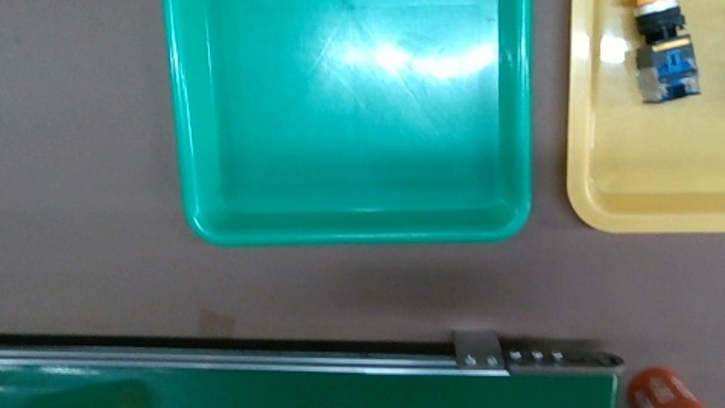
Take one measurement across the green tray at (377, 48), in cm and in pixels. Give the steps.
True span ≈ 24.7 cm
Opposite edges: (169, 48), (529, 48)
Span in the image = 529 - 169 = 360 px
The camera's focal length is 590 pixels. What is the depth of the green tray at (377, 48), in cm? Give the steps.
Depth = focal length * true span / span in the image = 590 * 24.7 / 360 = 40.5 cm
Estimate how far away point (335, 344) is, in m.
0.470
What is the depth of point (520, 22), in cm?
39.8
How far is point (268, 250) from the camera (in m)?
0.456
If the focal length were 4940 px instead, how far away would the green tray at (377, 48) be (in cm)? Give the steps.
Depth = focal length * true span / span in the image = 4940 * 24.7 / 360 = 338.9 cm
